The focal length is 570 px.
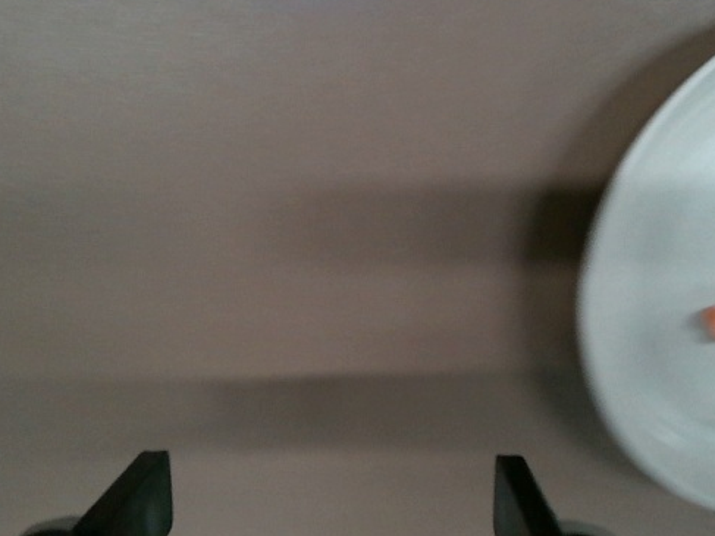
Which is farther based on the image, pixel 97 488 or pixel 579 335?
pixel 97 488

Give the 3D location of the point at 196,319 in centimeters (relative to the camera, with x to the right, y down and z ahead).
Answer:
(-6.3, 2.0, 22.3)

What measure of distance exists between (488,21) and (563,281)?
3.93 inches

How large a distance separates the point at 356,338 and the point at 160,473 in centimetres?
9.7

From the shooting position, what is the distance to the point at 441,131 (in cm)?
20.3

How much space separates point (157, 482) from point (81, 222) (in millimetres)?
112

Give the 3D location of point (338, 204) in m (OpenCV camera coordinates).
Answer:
(-0.007, -0.023, 0.210)

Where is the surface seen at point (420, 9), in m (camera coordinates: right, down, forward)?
(0.022, -0.088, 0.192)

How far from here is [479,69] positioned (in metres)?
0.197

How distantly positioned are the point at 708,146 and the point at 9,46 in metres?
0.247

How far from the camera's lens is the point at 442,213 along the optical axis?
0.211 m

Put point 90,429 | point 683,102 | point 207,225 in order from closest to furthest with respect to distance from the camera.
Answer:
point 683,102
point 207,225
point 90,429

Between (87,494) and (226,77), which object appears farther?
(87,494)

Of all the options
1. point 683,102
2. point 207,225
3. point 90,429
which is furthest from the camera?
point 90,429

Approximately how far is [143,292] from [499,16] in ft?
0.541

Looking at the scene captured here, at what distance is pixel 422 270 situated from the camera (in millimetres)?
217

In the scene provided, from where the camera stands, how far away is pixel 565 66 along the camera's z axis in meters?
0.196

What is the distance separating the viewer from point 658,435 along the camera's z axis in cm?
22.4

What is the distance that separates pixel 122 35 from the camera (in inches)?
7.66

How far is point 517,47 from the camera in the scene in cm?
19.5

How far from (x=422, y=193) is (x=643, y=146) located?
0.249 ft

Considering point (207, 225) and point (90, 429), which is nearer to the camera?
point (207, 225)

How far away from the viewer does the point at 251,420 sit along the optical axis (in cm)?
23.5
